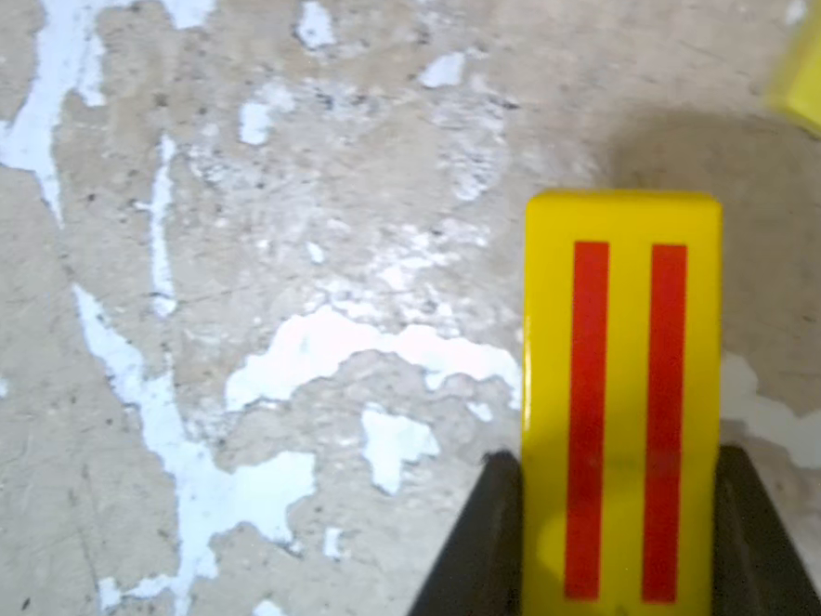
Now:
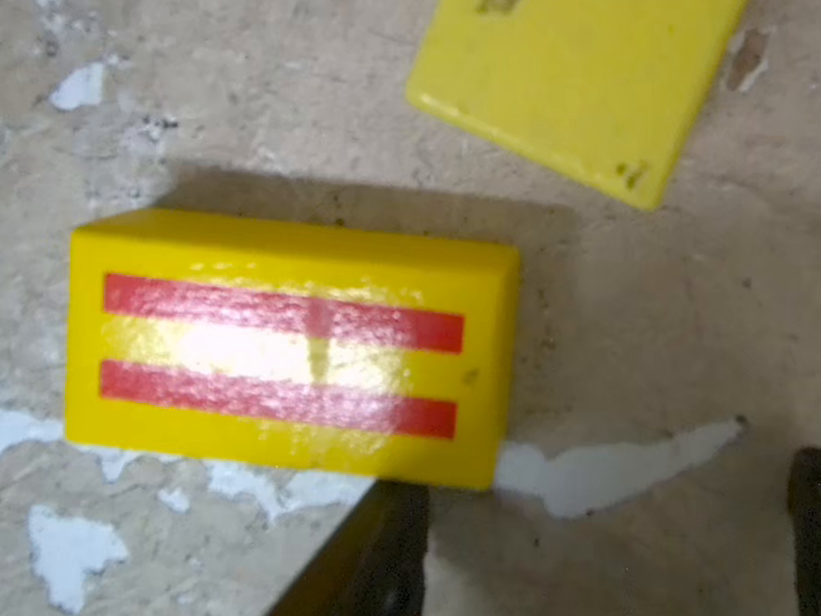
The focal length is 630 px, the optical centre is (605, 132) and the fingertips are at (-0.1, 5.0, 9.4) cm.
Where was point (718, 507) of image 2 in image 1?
out of view
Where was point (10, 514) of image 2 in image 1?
[349, 406]
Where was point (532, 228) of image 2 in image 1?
[803, 218]
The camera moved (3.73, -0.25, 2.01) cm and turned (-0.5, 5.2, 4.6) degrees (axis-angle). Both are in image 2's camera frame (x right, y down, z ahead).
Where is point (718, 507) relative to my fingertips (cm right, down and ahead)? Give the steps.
In image 1: out of view, so can't triangulate
Depth by eye ~ 9.8 cm
Right of the camera ~ 1.8 cm
Down from the camera ~ 5.5 cm
From the fingertips = (right, down, depth) - fingertips = (1.8, 5.5, 9.8) - (-0.1, 5.0, 9.4) = (1.9, 0.5, 0.4) cm
Would closing now pinch that exact spot? yes
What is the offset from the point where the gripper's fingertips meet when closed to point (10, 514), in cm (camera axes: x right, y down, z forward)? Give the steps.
In image 1: (349, 406)
Lens distortion: small
Without the rotation = (349, 406) rotated by (0.5, -5.2, -4.6) degrees = (305, 433)
Shift in x = 305 - 10 = 295 px
Pixels from centre = 305 - 605 = -300 px
Depth = (focal length * move right - pixels from centre * move ahead) / shift = (630 * 3.73 - (-300) * 2.01) / 295 = (2349.9 - (-603)) / 295 = 2952.9 / 295 = 10.0 cm
Right of the camera ~ -9.5 cm
Down from the camera ~ 5.7 cm
From the fingertips = (right, down, depth) - fingertips = (-9.5, 5.7, 10.0) - (-0.1, 5.0, 9.4) = (-9.4, 0.7, 0.6) cm
Would closing now pinch that exact spot? no
